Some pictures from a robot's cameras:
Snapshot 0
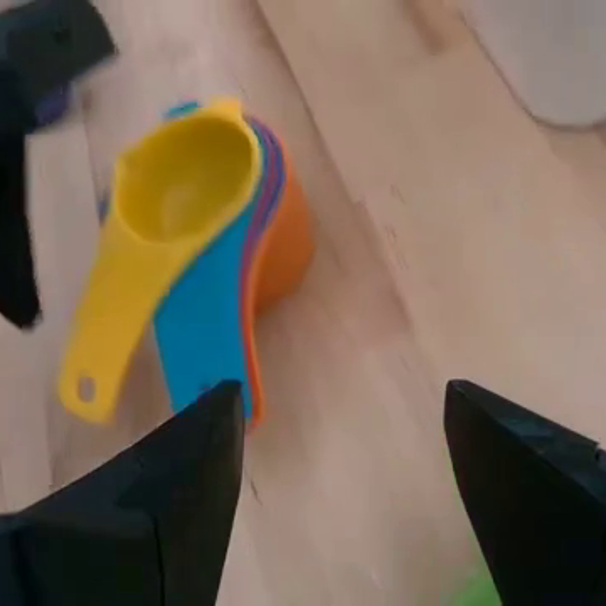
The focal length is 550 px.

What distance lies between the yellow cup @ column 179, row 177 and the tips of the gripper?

~16.3 cm.

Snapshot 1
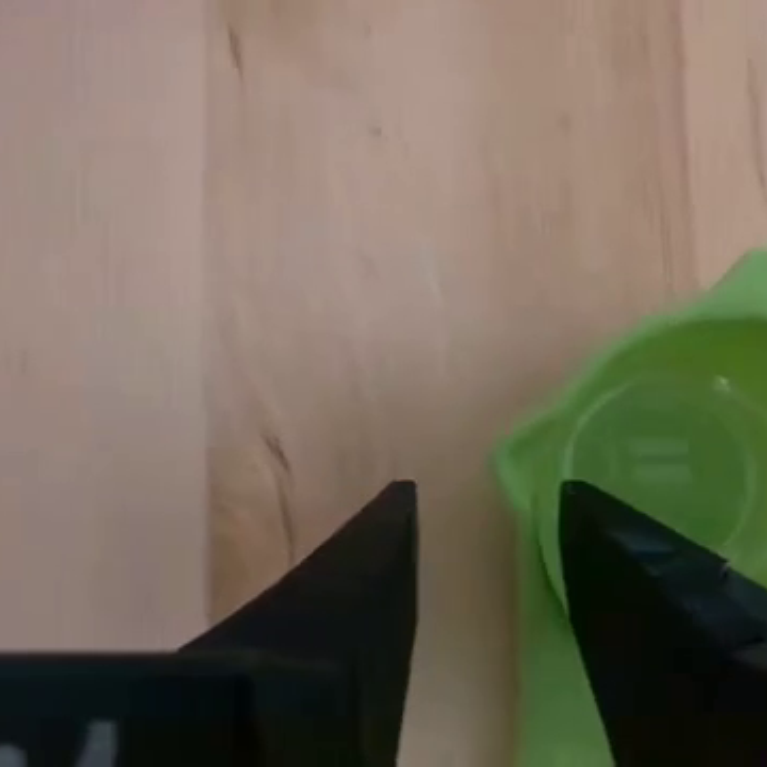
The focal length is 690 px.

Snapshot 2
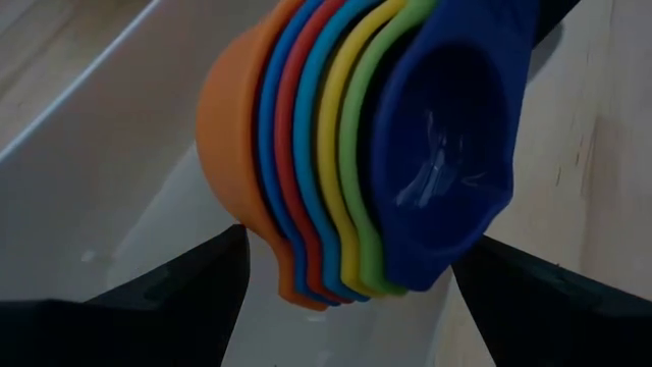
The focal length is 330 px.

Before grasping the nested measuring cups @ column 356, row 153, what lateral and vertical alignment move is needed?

Left by 0.4 cm; up by 3.9 cm.

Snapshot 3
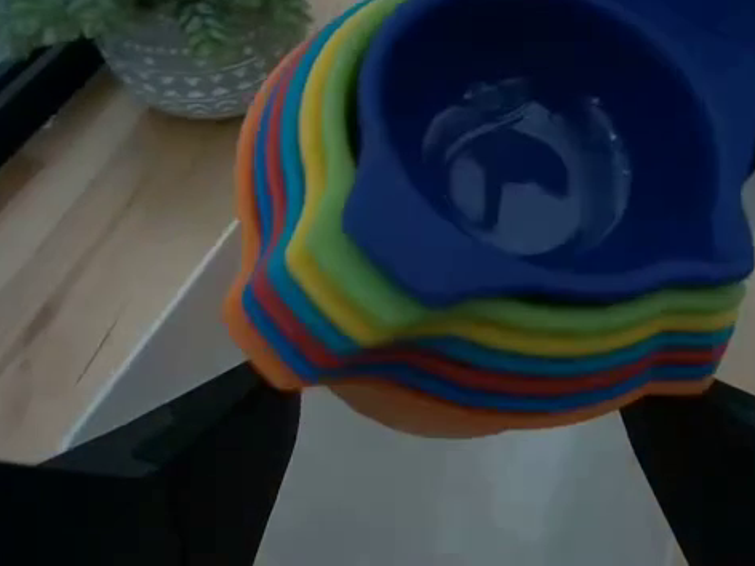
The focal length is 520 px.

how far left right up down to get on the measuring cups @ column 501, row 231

Right by 0.2 cm; up by 3.5 cm.

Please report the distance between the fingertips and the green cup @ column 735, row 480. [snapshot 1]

~4.5 cm.

